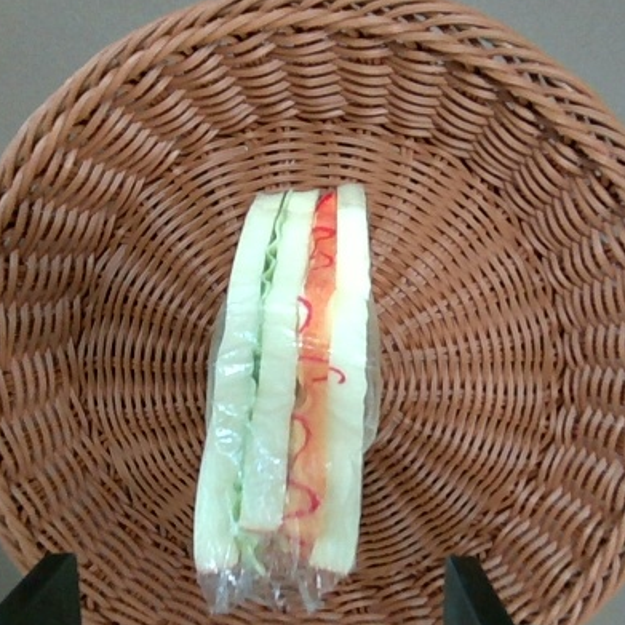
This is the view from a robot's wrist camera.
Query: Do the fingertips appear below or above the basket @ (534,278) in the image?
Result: below
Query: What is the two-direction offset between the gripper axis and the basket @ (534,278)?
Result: right by 109 mm, up by 72 mm
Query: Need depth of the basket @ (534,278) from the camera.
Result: 269 mm
